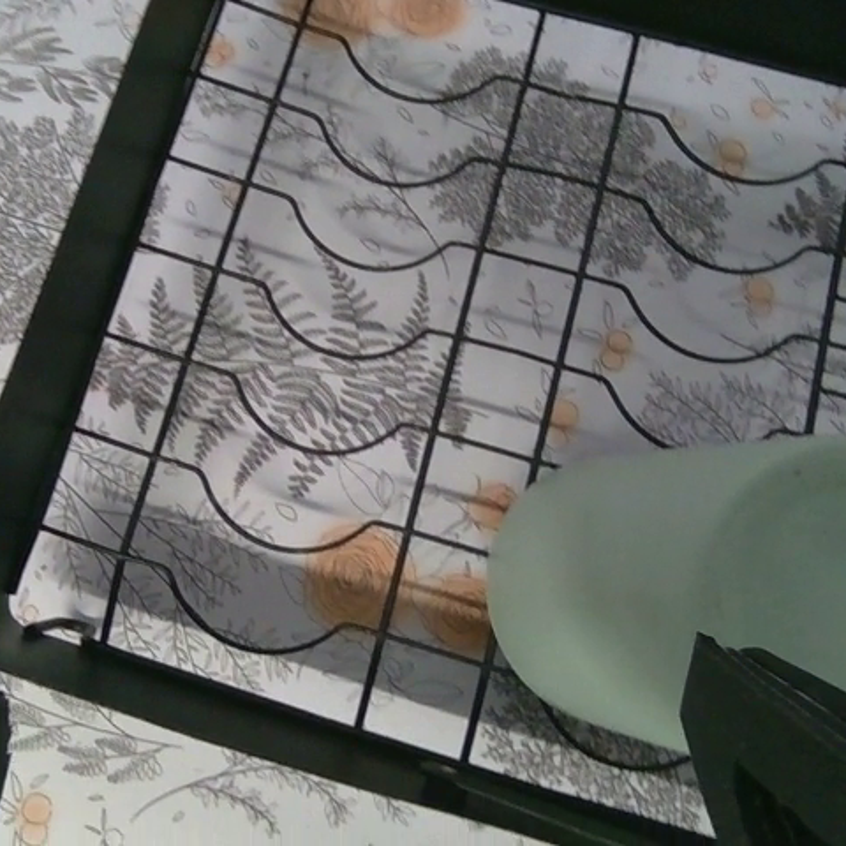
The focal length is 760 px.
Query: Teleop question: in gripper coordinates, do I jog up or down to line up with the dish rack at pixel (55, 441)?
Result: Down.
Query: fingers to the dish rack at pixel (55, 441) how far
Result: 8.2 inches.
